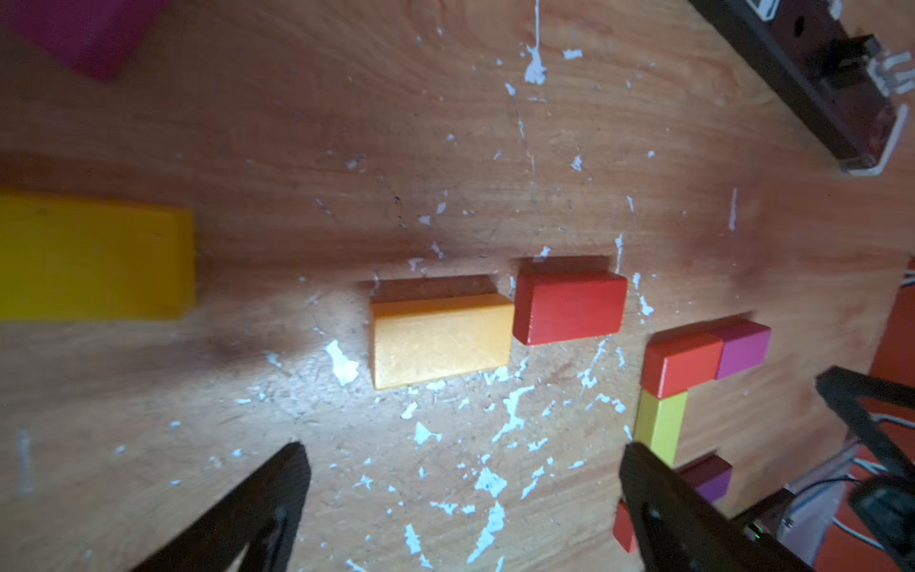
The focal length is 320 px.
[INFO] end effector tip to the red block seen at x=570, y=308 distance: 3.4in
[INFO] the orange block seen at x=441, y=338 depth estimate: 5.0in
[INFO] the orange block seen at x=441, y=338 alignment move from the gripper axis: 0.3in to the left, 0.4in up
